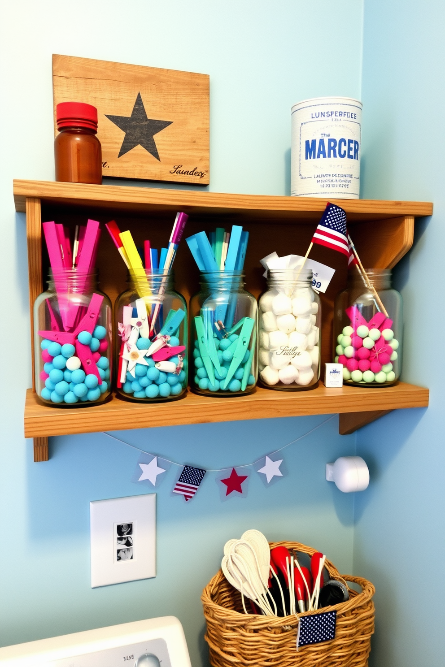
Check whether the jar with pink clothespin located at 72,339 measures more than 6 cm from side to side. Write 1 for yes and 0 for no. 1
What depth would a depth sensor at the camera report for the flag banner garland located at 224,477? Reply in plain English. The camera is separated from the flag banner garland located at 224,477 by 114.7 cm.
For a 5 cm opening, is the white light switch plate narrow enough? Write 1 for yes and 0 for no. 0
